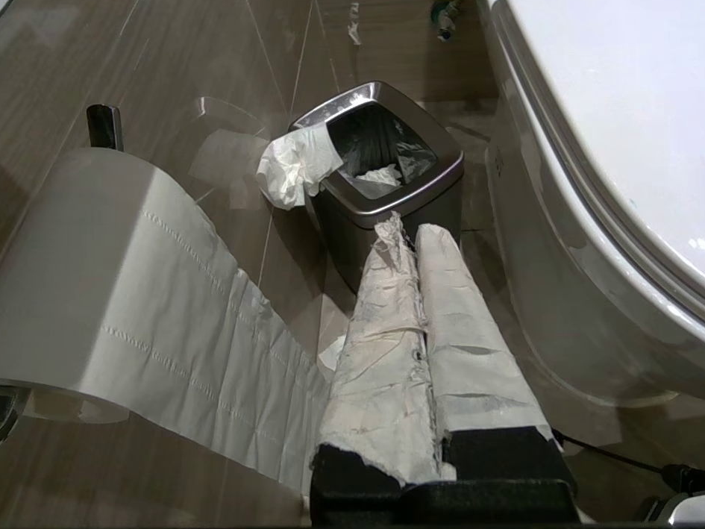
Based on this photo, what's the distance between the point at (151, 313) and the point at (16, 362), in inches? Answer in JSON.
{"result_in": 2.0}

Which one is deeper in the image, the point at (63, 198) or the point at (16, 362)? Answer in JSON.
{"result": "point at (63, 198)"}

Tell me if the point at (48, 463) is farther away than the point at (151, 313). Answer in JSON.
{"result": true}

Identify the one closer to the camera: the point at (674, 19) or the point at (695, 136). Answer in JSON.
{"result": "point at (695, 136)"}

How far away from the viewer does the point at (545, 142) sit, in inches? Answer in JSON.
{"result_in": 17.2}

